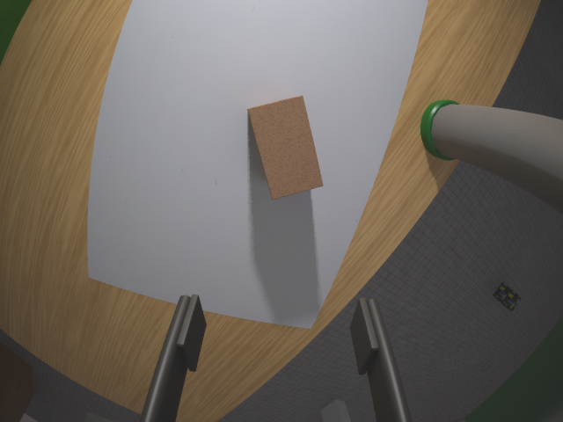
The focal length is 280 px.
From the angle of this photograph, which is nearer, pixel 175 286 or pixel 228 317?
pixel 175 286

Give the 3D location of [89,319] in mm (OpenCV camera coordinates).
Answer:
(-355, 201, 398)

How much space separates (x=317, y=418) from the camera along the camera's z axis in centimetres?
191.4

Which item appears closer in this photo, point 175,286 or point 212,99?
point 212,99

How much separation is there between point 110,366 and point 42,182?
39.5 centimetres

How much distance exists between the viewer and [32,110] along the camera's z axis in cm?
27.2

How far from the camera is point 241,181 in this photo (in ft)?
1.147

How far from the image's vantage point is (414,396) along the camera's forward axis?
6.640 feet

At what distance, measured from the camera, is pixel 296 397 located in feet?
5.762

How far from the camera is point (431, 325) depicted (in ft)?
5.453

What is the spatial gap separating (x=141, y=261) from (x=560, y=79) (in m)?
2.676

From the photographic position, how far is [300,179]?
28.0 centimetres

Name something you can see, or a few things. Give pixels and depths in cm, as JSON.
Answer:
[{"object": "box", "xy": [286, 146], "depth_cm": 26.7}]

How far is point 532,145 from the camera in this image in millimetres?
159

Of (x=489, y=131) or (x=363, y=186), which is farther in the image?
(x=363, y=186)

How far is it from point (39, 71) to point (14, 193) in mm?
203

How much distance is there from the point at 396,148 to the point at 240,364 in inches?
18.01

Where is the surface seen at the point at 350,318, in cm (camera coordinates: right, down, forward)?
(40.9, 63.8, 151.8)
